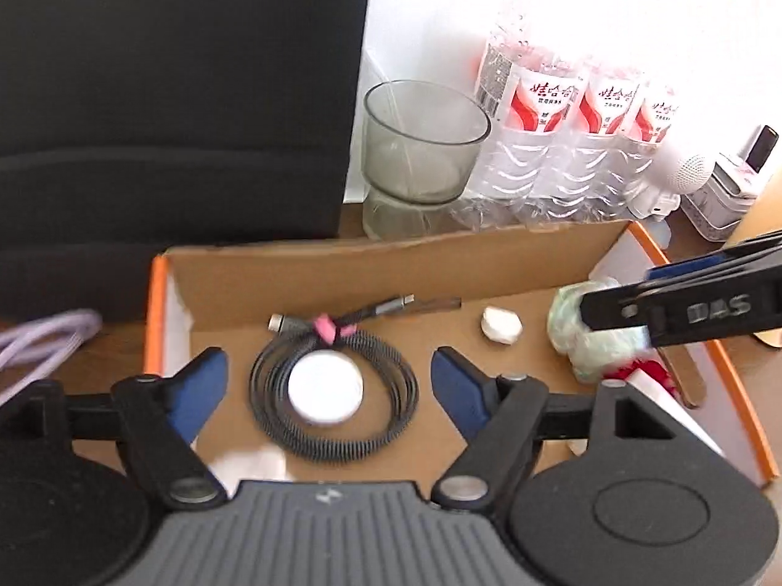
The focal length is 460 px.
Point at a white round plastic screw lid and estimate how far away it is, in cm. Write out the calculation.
Position in the image: (326, 381)
Edge pixels: (288, 387), (362, 387)
Apparent span = 362 − 288 = 74 px
Physical span ≈ 4.1 cm
Distance = focal length × physical span / apparent span = 460 × 4.1 / 74 = 25.5 cm
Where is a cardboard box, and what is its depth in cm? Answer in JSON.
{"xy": [210, 297], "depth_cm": 25.9}
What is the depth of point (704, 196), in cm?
40.0
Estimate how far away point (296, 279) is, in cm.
25.9
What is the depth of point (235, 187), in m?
0.223
